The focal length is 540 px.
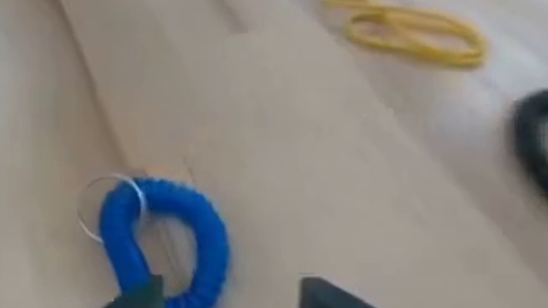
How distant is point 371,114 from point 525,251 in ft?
0.258

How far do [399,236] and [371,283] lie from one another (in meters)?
0.023

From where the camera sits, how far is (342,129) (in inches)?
9.03

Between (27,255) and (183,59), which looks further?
(183,59)

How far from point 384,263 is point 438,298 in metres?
0.020

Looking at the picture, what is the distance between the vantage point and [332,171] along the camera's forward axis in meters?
0.214

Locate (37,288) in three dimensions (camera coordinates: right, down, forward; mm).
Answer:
(-77, 44, 164)

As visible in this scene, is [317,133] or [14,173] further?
[317,133]

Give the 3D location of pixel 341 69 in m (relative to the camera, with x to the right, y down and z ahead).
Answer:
(0.029, -0.038, 0.257)

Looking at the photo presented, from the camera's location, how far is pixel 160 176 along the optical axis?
20.2 centimetres

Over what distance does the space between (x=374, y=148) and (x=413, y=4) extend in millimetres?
109

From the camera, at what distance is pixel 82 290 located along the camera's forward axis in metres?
0.166

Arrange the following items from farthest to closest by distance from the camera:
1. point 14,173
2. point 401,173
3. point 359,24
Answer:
1. point 359,24
2. point 401,173
3. point 14,173

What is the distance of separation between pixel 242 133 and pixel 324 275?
71 millimetres

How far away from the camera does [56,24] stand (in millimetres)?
261

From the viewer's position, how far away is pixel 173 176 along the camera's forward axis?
20.3 centimetres

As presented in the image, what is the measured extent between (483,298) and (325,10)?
0.540 feet

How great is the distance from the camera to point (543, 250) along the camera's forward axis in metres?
0.199

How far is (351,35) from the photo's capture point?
0.274 meters

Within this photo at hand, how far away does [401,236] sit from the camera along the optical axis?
19.6 centimetres

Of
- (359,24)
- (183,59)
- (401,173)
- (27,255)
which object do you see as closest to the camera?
(27,255)

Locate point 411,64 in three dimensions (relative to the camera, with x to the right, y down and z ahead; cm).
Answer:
(6.1, -4.0, 26.4)

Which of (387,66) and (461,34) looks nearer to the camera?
(387,66)
